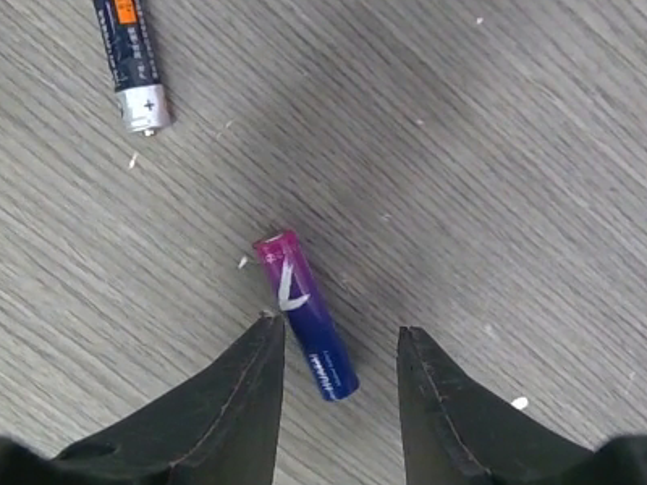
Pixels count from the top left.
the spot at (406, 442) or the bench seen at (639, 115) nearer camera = the spot at (406, 442)
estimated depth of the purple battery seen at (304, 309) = 14.9cm
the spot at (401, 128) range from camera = 14.7cm
